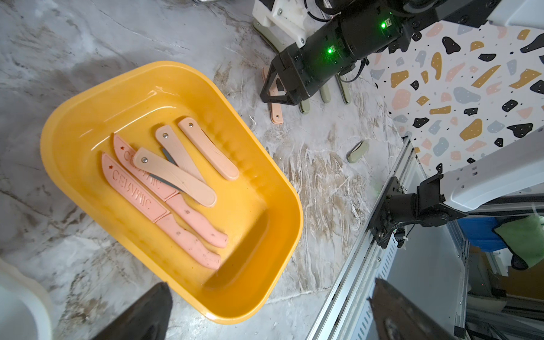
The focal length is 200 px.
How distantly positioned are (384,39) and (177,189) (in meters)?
0.270

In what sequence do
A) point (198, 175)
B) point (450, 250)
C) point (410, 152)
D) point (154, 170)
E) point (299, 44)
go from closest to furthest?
point (154, 170)
point (198, 175)
point (299, 44)
point (410, 152)
point (450, 250)

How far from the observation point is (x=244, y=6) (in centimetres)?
37.2

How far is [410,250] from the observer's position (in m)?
0.557

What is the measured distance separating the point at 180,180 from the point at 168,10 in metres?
0.229

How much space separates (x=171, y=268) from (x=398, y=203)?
49.0 cm

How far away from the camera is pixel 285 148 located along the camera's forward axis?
0.362m

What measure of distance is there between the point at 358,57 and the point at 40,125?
1.088 feet

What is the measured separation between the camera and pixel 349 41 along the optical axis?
0.234 m

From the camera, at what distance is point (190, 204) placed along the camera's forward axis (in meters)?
0.250

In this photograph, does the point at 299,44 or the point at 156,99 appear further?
the point at 299,44

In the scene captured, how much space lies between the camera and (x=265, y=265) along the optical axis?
9.69 inches

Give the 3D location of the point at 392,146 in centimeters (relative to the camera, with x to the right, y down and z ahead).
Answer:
(36.0, -6.4, 61.5)

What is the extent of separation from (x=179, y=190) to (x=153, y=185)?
27mm

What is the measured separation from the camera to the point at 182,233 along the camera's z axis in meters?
0.230

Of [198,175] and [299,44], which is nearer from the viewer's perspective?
[198,175]

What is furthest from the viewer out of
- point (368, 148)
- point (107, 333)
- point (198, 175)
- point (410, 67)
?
point (410, 67)

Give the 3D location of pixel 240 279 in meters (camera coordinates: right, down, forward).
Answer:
(-0.039, 0.127, 0.249)

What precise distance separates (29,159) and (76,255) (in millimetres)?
91

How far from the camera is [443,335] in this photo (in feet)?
0.201

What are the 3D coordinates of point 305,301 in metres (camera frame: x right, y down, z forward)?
(0.053, 0.199, 0.323)

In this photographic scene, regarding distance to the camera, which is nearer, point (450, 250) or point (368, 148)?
point (368, 148)

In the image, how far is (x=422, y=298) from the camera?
0.547m
